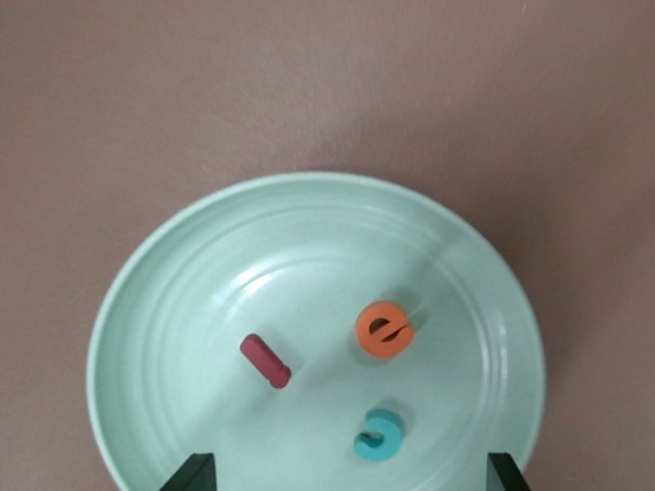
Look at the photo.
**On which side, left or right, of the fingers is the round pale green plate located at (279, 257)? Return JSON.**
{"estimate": "left"}

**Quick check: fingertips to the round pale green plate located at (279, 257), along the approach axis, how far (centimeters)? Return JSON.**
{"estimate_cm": 4}

